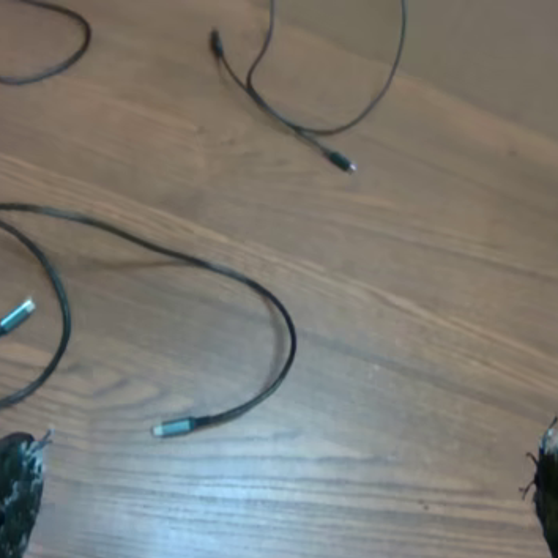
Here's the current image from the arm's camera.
How far should you strafe to line up with the small plug at pixel column 19, row 314?
[A] right by 8.2 inches
[B] left by 8.2 inches
Answer:
[B]
From the fingertips, how far forward (along the gripper axis) is the small plug at pixel column 19, row 314?
[A] 37.0 inches
[B] 10.4 inches
[C] 69.9 inches
[D] 19.6 inches
Answer:
[B]
